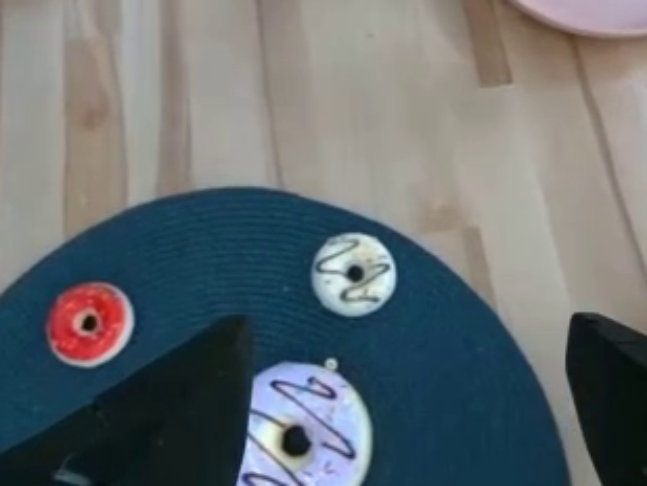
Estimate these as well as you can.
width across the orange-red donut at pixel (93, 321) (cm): 5.0
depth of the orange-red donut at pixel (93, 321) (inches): 15.8
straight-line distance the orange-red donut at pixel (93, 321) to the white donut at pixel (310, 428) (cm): 14.6
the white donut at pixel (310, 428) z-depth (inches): 14.4
